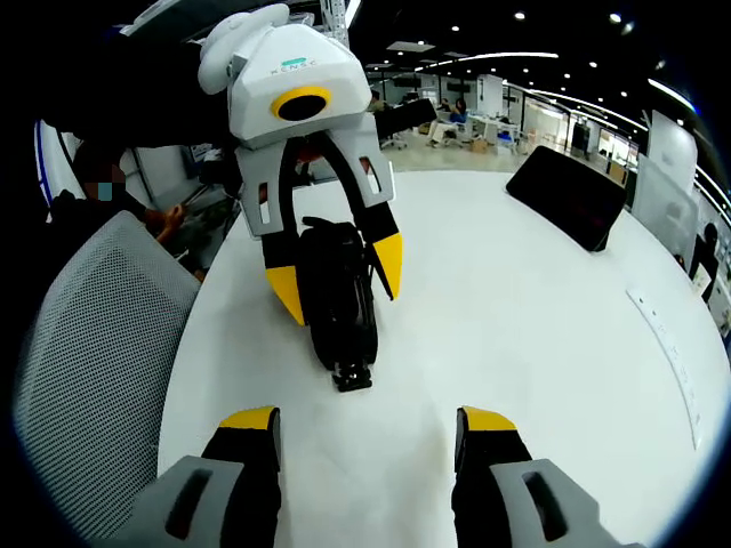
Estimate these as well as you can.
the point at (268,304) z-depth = 23.9 centimeters
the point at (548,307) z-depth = 19.6 centimeters
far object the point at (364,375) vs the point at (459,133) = The point at (459,133)
